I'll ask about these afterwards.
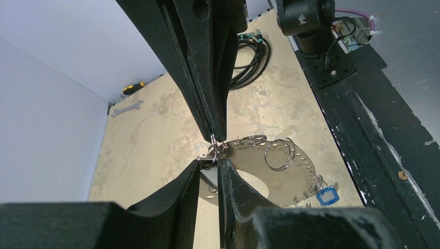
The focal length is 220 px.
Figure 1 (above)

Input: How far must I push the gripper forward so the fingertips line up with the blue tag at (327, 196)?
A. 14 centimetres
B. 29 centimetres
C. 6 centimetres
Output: C. 6 centimetres
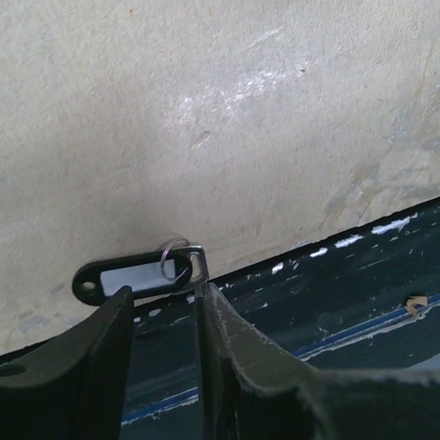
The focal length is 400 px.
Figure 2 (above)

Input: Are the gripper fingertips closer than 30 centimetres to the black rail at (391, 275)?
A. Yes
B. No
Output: A. Yes
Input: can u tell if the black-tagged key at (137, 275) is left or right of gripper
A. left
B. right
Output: A. left
